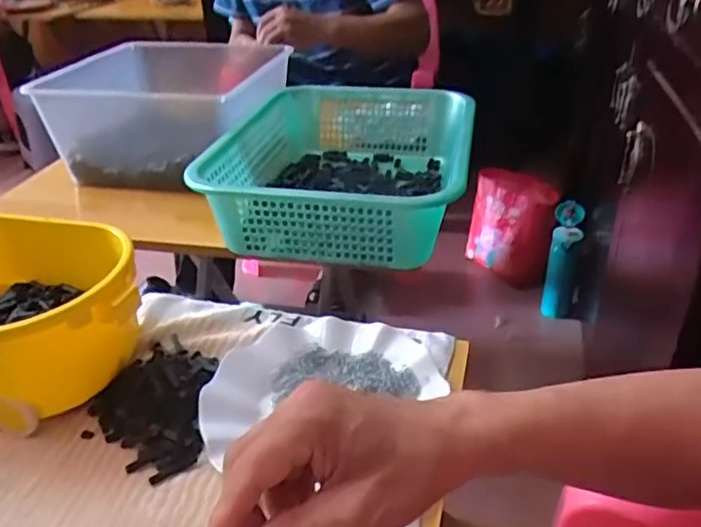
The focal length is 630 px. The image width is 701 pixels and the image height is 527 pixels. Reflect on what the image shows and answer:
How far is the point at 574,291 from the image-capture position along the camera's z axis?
1.452 m

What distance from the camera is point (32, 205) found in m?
0.904

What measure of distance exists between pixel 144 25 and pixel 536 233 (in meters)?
1.696

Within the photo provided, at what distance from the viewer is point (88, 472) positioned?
451mm

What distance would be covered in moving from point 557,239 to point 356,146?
610 mm

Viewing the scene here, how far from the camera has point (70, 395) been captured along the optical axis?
47.9cm

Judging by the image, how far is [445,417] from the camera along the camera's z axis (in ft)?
1.078

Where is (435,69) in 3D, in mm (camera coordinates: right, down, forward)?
(191, -434, 1401)

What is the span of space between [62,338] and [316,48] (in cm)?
99.9

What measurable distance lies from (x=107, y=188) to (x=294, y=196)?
37.8 centimetres

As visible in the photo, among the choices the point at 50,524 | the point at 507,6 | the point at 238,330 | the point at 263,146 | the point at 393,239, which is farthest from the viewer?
the point at 507,6

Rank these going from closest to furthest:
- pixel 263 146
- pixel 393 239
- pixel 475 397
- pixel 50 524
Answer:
pixel 475 397 < pixel 50 524 < pixel 393 239 < pixel 263 146

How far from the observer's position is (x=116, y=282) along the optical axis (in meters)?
0.471

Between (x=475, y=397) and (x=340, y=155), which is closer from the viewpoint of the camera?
(x=475, y=397)

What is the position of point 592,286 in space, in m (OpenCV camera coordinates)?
(0.556, 0.054, 1.437)

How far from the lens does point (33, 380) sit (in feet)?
1.495

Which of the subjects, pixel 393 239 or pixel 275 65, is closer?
pixel 393 239

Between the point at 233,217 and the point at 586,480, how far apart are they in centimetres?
44.0

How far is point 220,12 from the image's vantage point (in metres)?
1.487

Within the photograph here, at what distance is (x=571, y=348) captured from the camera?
1.543m

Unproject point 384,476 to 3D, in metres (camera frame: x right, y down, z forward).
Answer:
(0.016, 0.101, 0.297)

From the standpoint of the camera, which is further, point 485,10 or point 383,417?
point 485,10

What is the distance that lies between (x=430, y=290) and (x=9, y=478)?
51.37 inches
